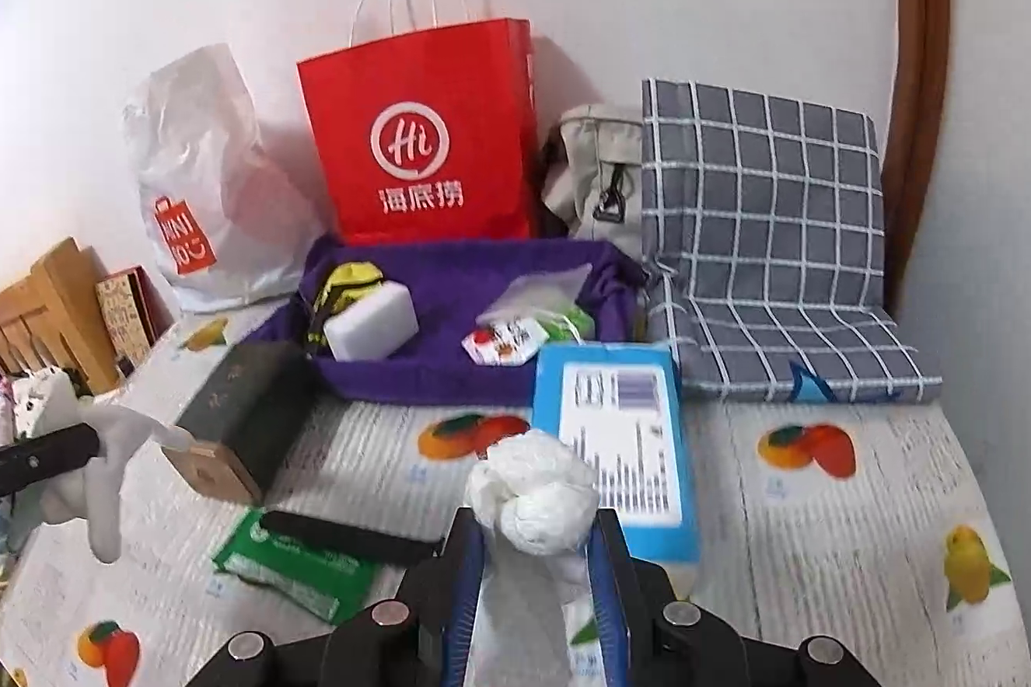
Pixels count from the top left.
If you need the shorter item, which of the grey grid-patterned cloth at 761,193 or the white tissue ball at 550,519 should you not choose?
the grey grid-patterned cloth

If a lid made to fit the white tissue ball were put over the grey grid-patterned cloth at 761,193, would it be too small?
yes

